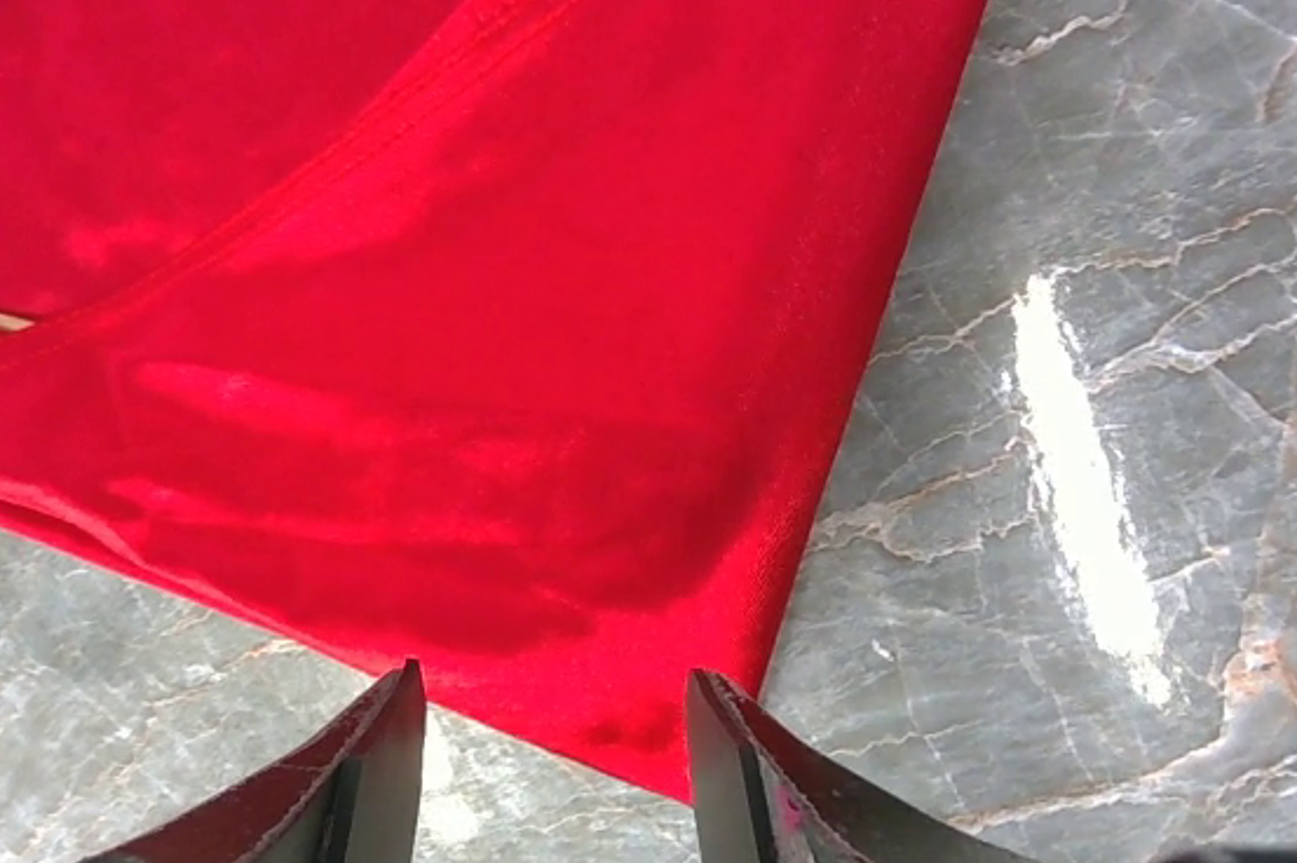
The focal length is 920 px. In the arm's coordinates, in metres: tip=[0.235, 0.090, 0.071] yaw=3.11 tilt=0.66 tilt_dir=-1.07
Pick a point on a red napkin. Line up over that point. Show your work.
Red napkin: pixel (489, 402)
Going straight down, the gripper lands at: (652, 582)
Error right in the image: about -0.037 m
Error up in the image: about 0.038 m
Image right, in the arm's axes = (cos(yaw), sin(yaw)) = (cos(3.11), sin(3.11)) = (-1.000, 0.032)
Image up, in the arm's axes = (-sin(yaw), cos(yaw)) = (-0.032, -1.000)
Move = error right * image right + error up * image up = -0.037 * (-1.000, 0.032) + 0.038 * (-0.032, -1.000) = (0.036, -0.039) m
New position = tip + move = (0.235, 0.090) + (0.036, -0.039) = (0.271, 0.051) m
Length of the move = sqrt(0.036^2 + (-0.039)^2) = 0.053 m
Already lined up (within 0.02 m)? 0.053 >= 0.02, so no
